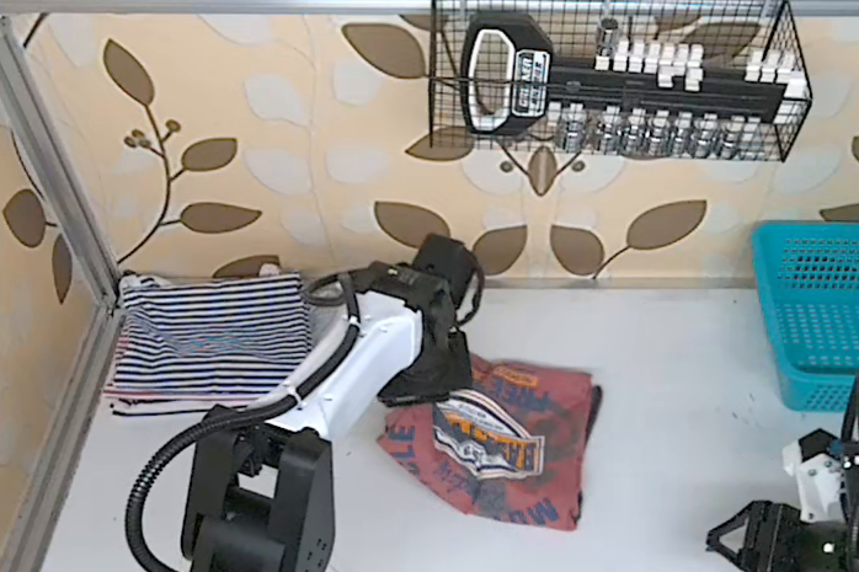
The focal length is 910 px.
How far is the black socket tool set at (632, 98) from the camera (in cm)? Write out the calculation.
Edge pixels: (628, 157), (637, 38)
Physical span ≈ 11.7 cm
Span in the image = √((637 - 628)² + (157 - 38)²) = 119 px
Distance = focal length · physical span / span in the image = 910 · 11.7 / 119 = 89.5 cm
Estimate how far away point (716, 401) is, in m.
1.102
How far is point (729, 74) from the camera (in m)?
0.829
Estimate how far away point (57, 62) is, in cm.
101.2
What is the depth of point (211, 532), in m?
0.631
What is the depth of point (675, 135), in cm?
89.5
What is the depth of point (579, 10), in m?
0.933
